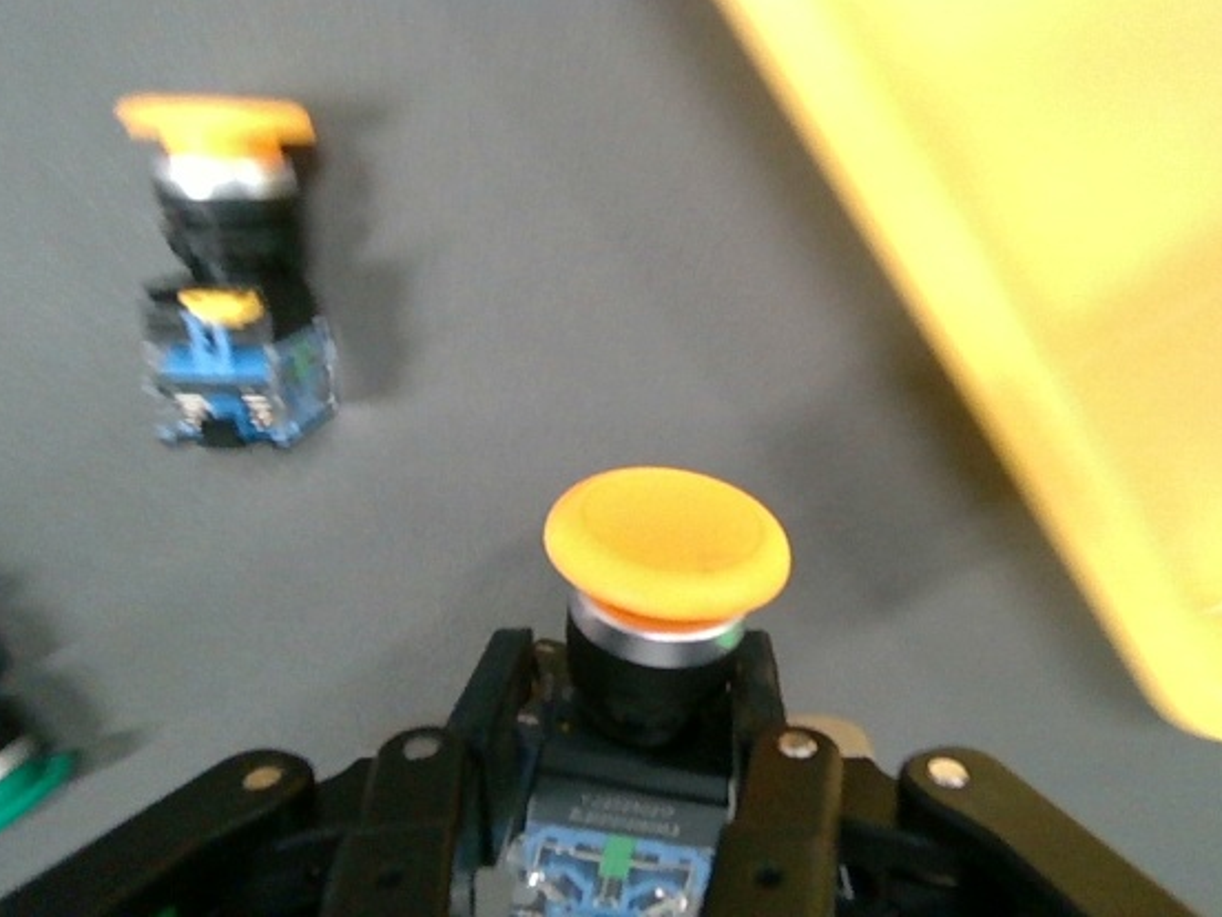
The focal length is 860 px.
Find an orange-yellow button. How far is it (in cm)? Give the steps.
Position in the image: (654, 541)
Opposite edges: (545, 545), (786, 545)
Size in the image = 786 − 545 = 241 px
Real size ≈ 4.0 cm
Distance = focal length × real size ÷ size in the image = 860 × 4.0 ÷ 241 = 14.3 cm
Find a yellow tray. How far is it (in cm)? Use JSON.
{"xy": [1072, 80], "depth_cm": 21.0}
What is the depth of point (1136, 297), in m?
0.225
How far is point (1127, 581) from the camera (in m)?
0.218
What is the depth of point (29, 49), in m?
0.205
